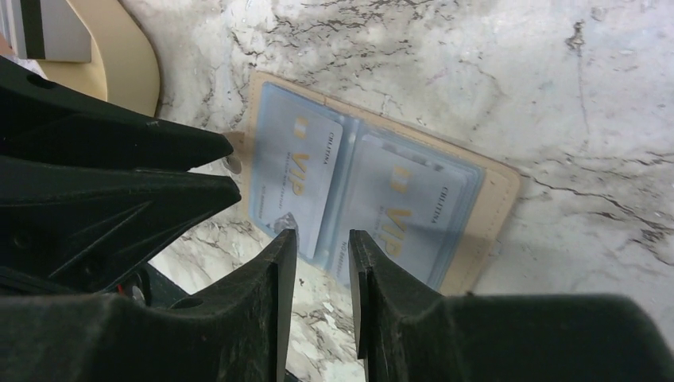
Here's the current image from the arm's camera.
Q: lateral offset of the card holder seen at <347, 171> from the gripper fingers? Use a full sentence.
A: Seen from the wrist camera, the card holder seen at <347, 171> is offset from the fingertips by 12 millimetres to the right.
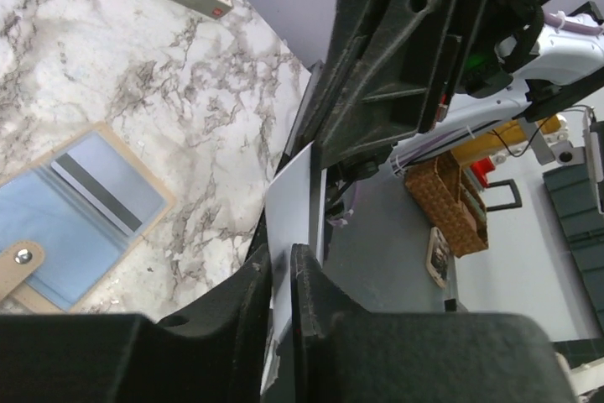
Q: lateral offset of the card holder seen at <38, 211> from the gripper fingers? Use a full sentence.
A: Seen from the wrist camera, the card holder seen at <38, 211> is offset from the fingertips by 195 millimetres to the left.
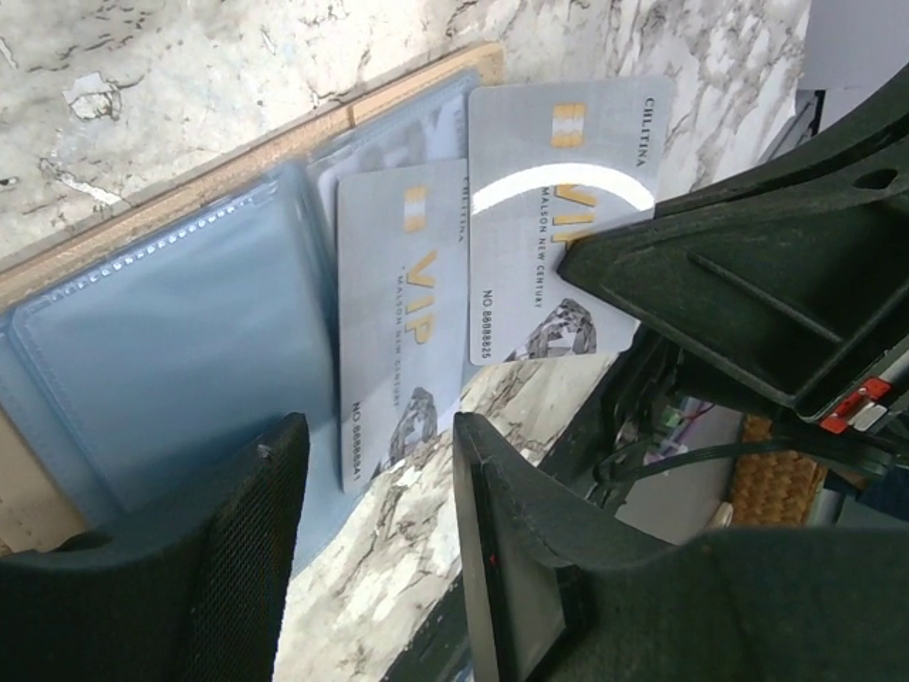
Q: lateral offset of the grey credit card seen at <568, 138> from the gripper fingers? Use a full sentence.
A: Seen from the wrist camera, the grey credit card seen at <568, 138> is offset from the fingertips by 51 millimetres to the right.
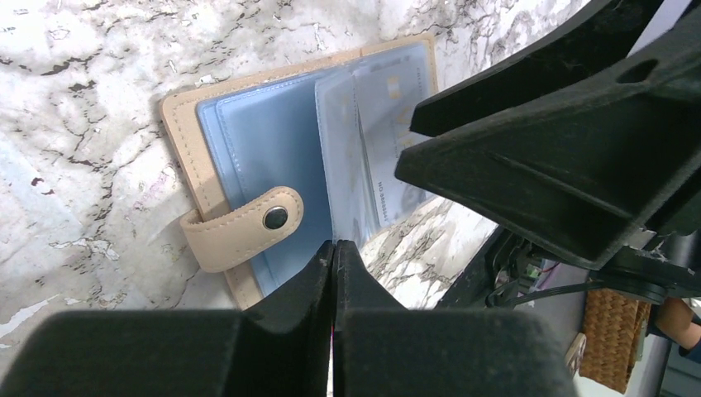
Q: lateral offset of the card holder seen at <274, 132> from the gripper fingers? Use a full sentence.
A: Seen from the wrist camera, the card holder seen at <274, 132> is offset from the fingertips by 26 millimetres to the left.
